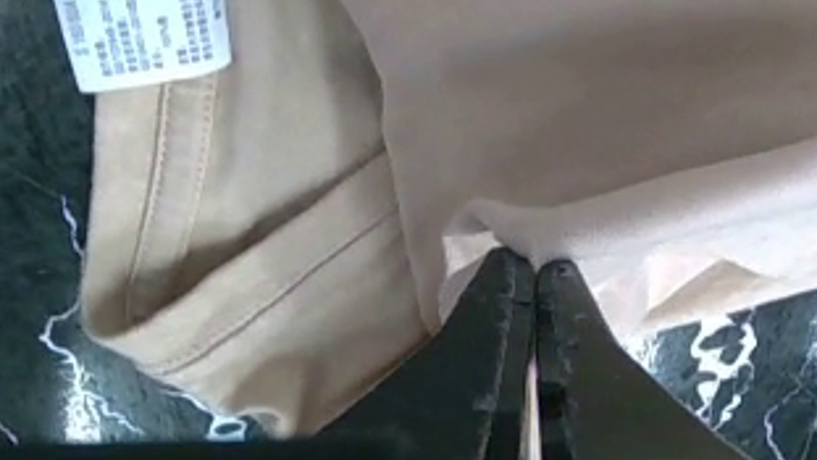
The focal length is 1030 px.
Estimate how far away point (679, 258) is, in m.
0.255
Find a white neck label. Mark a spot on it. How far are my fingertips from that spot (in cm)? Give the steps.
Where the fingertips would meet: at (537, 269), depth ≈ 14.9 cm
White neck label: at (140, 19), depth ≈ 19.9 cm
Ahead = object depth − fingertip depth = 19.9 − 14.9 = 5.0 cm
Right of the fingertips ≈ -7.8 cm
Down from the fingertips ≈ -4.2 cm
Distance = √(ahead² + right² + down²) = √(5.0² + (-7.8)² + (-4.2)²) = 10.2 cm
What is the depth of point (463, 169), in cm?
25.2
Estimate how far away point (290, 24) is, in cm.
21.9
